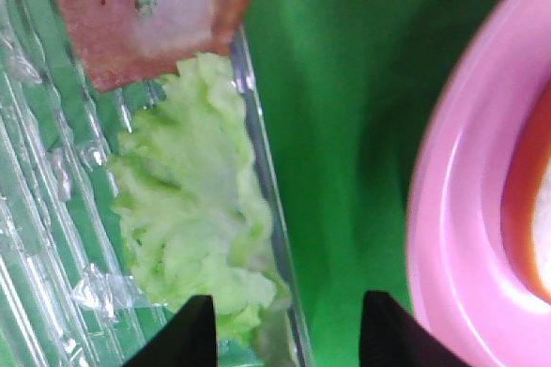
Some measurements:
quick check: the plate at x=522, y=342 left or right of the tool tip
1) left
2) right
2
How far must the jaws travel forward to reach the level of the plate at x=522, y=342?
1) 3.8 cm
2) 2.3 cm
1
